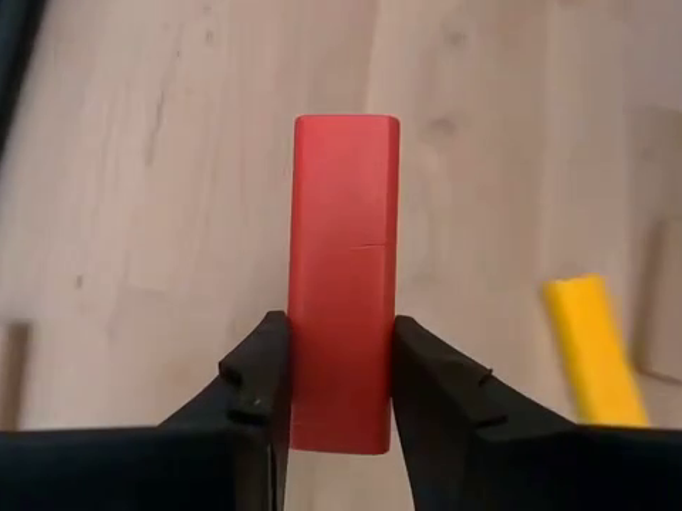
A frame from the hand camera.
Query: With a gradient filter shading the upper part of the frame, which of the red block at pixel (347, 144) or the yellow block at pixel (598, 371) receives heavier shading? Format: JSON
Result: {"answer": "the red block"}
Query: If this image were rotated 180 degrees, on which side of the yellow block at pixel (598, 371) would the red block at pixel (347, 144) be, left or right? Format: JSON
Result: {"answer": "right"}
Query: If I want to set a napkin beside the yellow block at pixel (598, 371) on the side away from the red block at pixel (347, 144), which side of the yellow block at pixel (598, 371) is that in the image, left or right? Format: JSON
Result: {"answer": "right"}
Query: Compared with the yellow block at pixel (598, 371), does the red block at pixel (347, 144) need the focus ring turned more toward minimum focus? Format: JSON
Result: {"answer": "yes"}
